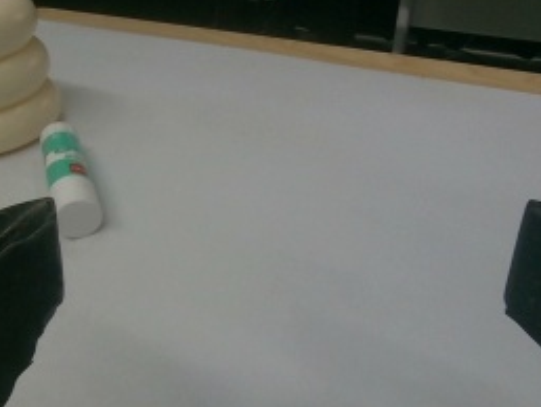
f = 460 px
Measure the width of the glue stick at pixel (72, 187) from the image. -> about 20 mm
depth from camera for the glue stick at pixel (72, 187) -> about 248 mm
